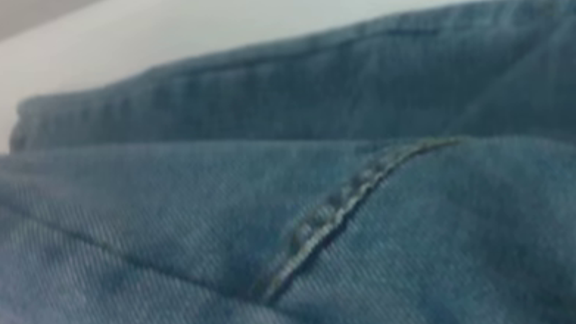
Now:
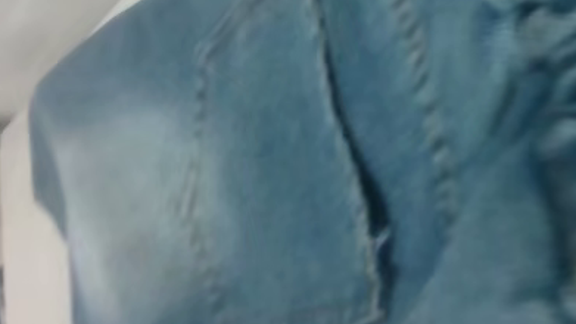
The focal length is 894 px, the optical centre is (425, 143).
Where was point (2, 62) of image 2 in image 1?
out of view
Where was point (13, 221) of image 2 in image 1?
out of view
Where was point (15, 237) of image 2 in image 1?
out of view
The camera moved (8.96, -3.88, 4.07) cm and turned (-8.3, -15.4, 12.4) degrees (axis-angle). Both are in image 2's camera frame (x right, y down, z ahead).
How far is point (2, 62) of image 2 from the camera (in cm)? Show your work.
Same point in image 1: out of view, so can't triangulate
Depth ≈ 76.8 cm
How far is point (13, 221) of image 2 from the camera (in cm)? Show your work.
Same point in image 1: out of view, so can't triangulate
Depth ≈ 82.4 cm
